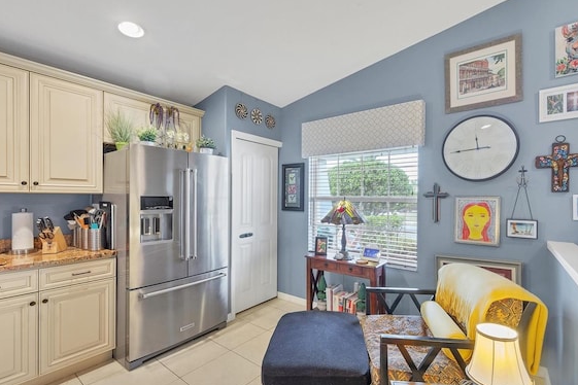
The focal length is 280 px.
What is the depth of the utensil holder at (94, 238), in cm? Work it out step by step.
Endpoints: (81, 239), (105, 239)
Real size ~ 20.5 cm
Size in the image = 105 - 81 = 24 px
Depth = focal length * real size / size in the image = 280 * 20.5 / 24 = 239.2 cm
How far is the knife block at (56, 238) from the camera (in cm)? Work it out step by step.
Endpoints: (54, 226), (54, 253)
Real size ~ 22.1 cm
Size in the image = 253 - 226 = 27 px
Depth = focal length * real size / size in the image = 280 * 22.1 / 27 = 229.2 cm
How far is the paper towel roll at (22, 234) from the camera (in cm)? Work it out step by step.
Endpoints: (22, 209), (22, 253)
Real size ~ 35.1 cm
Size in the image = 253 - 209 = 44 px
Depth = focal length * real size / size in the image = 280 * 35.1 / 44 = 223.4 cm
